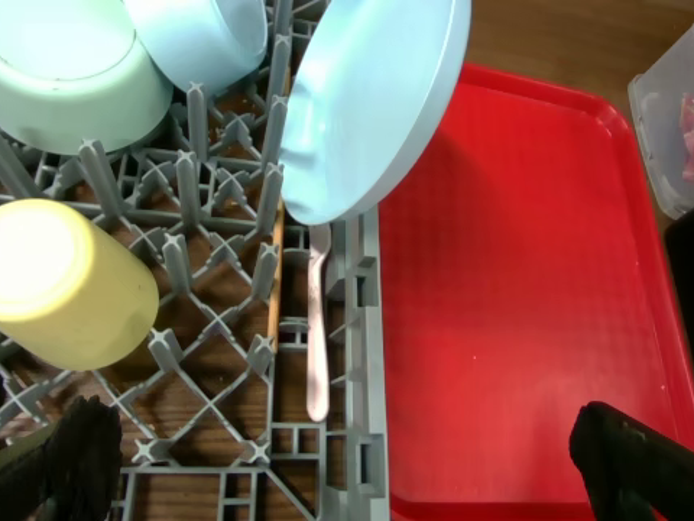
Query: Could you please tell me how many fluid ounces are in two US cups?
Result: 16 fluid ounces
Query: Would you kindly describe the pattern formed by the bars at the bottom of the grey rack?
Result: The bars cross diagonally to form a diamond-shaped lattice.
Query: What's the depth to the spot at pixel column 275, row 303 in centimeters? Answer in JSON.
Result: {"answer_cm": 31.4}
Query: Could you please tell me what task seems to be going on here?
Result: Loading or unloading a dish rack
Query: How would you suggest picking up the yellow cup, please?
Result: Grip its sides gently and lift straight up
